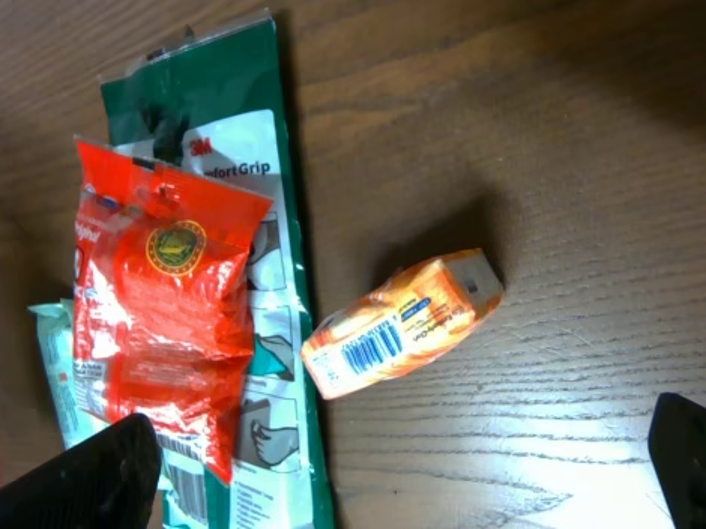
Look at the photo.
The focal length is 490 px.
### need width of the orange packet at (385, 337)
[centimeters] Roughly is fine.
My estimate is 3 centimeters.

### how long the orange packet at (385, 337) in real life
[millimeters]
Looks like 83 millimeters.

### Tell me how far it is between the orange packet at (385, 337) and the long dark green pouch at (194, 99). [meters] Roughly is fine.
It comes to 0.17 meters.

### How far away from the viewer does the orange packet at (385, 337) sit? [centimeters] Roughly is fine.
The orange packet at (385, 337) sits about 18 centimeters away.

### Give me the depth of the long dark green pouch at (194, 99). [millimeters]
251 millimeters from the camera.

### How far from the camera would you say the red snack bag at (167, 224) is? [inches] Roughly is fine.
9 inches, roughly.

